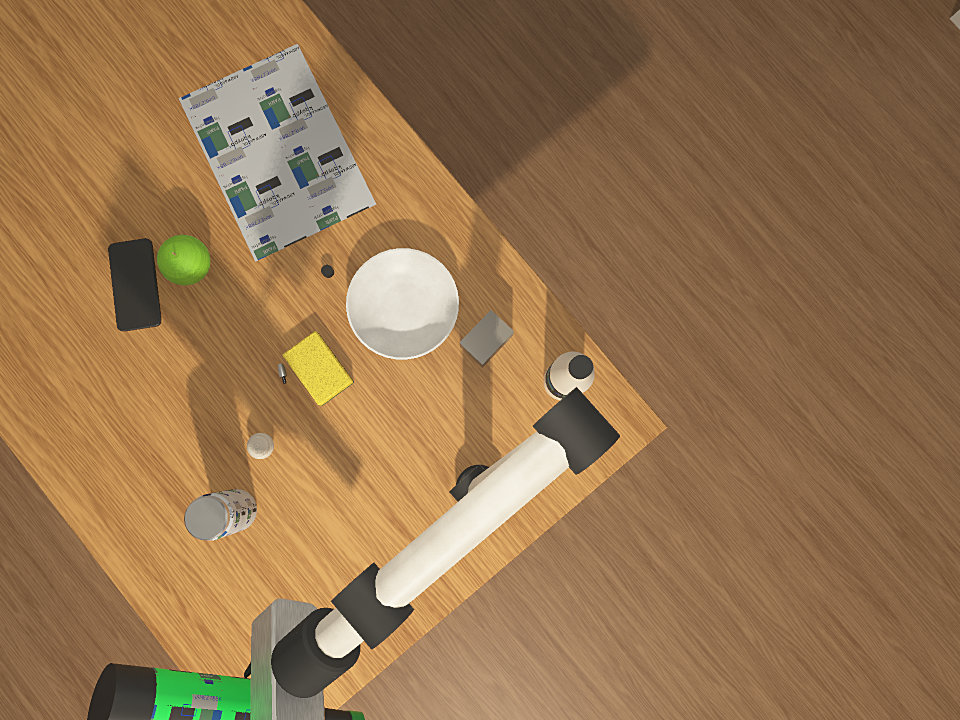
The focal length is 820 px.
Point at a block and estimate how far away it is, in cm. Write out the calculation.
Location: (486, 338)
Edges: (470, 355), (502, 321)
Apparent size = √((502 - 470)² + (355 - 321)²) = 47 px
Physical size ≈ 7.0 cm
Distance from the camera = focal length × physical size / apparent size = 820 × 7.0 / 47 = 122.1 cm
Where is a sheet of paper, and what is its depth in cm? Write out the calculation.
Location: (277, 152)
Edges: (239, 70), (315, 232)
Apparent size = √((315 - 239)² + (232 - 70)²) = 179 px
Physical size ≈ 29.5 cm
Distance from the camera = focal length × physical size / apparent size = 820 × 29.5 / 179 = 135.1 cm
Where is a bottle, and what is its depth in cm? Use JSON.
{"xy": [568, 374], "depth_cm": 106.5}
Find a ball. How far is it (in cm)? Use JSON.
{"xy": [260, 445], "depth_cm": 121.3}
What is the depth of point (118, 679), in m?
0.805
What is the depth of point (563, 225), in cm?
213.5
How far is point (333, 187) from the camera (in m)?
1.295
